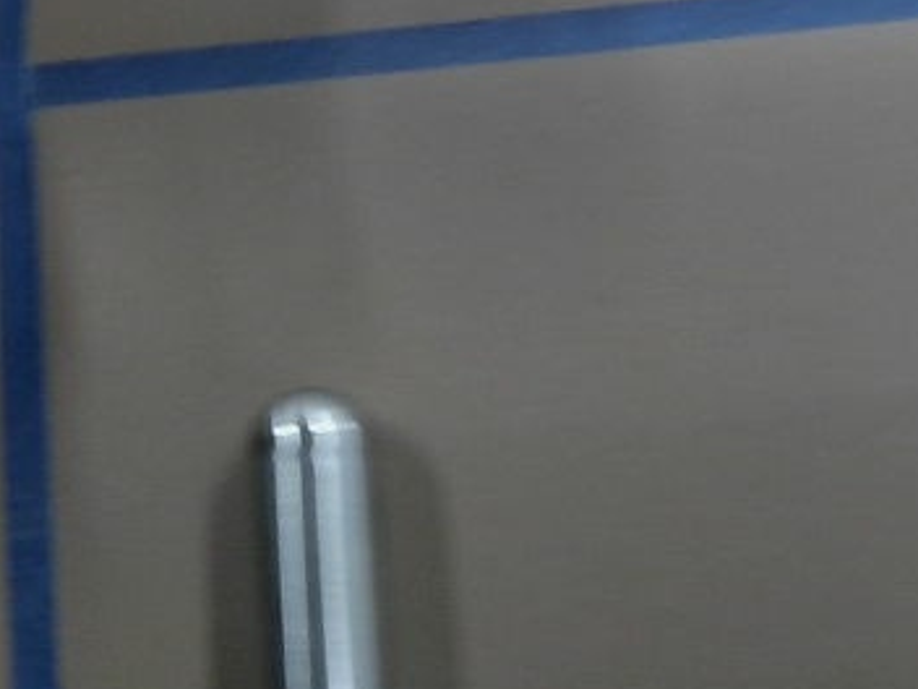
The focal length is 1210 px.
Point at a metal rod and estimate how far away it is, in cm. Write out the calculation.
Location: (316, 437)
Opposite edges: (279, 626), (373, 620)
Apparent size = √((373 - 279)² + (626 - 620)²) = 94 px
Actual size ≈ 1.7 cm
Depth = focal length · actual size / apparent size = 1210 · 1.7 / 94 = 21.9 cm
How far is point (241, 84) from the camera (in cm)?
25.6
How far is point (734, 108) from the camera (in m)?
0.252
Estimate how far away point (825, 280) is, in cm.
24.6
